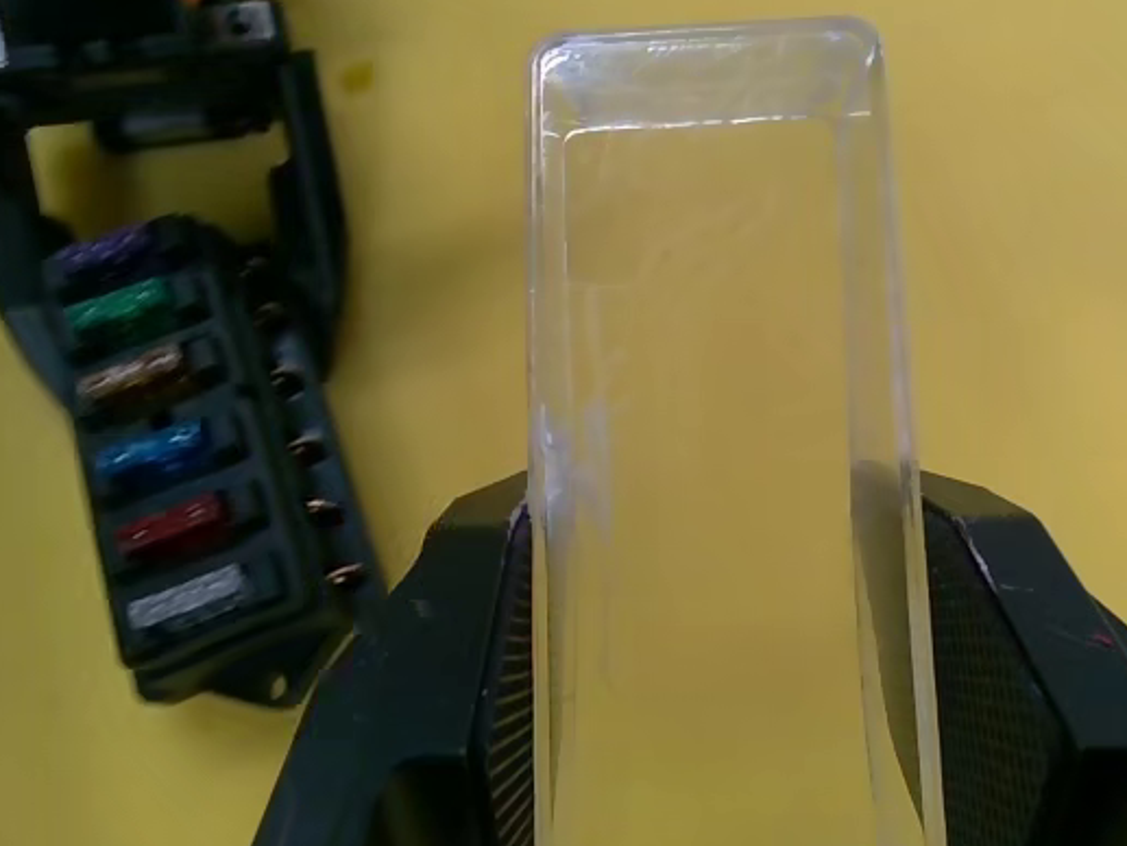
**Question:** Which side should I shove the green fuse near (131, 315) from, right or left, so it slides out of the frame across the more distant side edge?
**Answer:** Left.

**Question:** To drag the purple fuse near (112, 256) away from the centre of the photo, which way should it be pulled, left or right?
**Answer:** Left.

